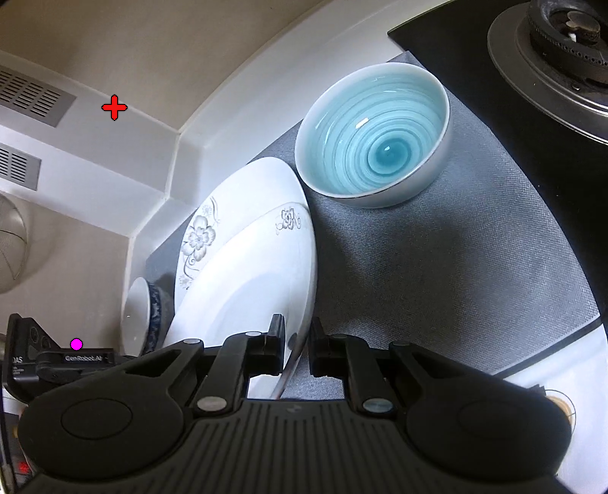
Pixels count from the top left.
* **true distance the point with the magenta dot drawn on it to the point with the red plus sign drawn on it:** 37 cm
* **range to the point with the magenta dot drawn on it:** 30 cm
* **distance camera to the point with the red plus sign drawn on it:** 33 cm
